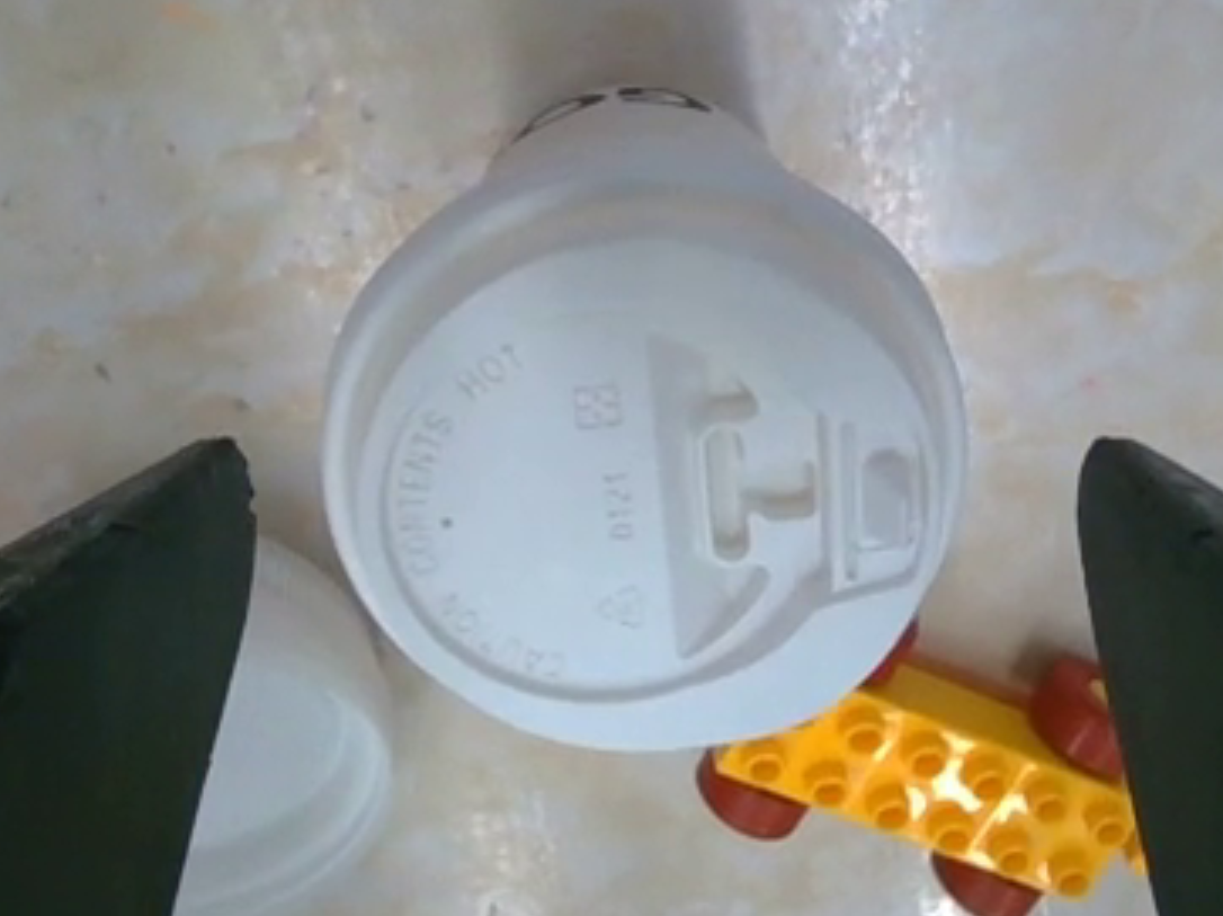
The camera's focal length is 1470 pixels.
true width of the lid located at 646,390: 84 millimetres
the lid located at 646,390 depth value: 189 millimetres
